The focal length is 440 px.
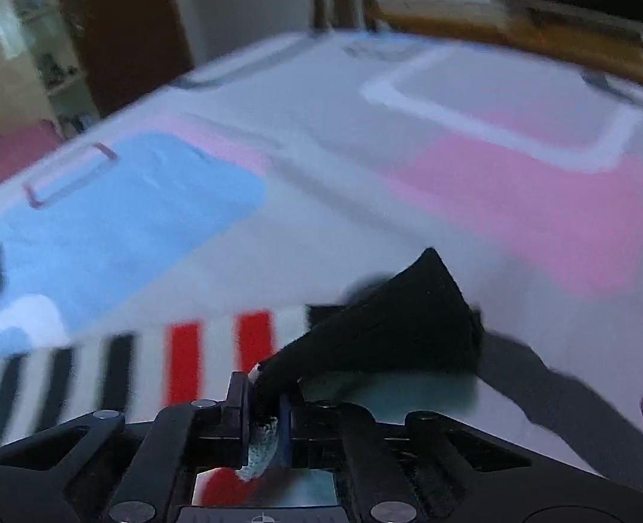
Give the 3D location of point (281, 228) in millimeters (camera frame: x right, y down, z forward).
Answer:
(-24, -20, 267)

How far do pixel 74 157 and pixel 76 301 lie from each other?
0.932 feet

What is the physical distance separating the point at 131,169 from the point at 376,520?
395mm

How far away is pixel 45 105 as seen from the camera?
2.09 meters

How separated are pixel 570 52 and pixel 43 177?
1162 mm

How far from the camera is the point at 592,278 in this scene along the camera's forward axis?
18.7 cm

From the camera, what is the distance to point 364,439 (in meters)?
0.08

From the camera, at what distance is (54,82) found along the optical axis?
223.6 cm

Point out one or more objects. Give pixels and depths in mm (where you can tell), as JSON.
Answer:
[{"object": "black cuff", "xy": [389, 330]}, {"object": "striped sleeve", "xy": [157, 366], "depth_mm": 199}]

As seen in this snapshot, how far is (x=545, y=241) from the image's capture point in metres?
0.21

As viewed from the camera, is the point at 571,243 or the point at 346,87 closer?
the point at 571,243

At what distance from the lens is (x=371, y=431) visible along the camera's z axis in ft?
0.28

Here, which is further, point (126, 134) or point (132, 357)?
point (126, 134)

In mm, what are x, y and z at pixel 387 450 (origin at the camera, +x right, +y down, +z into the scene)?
(13, 35, 77)

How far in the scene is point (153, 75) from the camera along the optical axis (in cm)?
291.4

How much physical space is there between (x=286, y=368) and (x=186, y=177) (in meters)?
0.27

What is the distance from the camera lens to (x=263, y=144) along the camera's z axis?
359 mm

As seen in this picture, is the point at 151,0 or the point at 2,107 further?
the point at 151,0
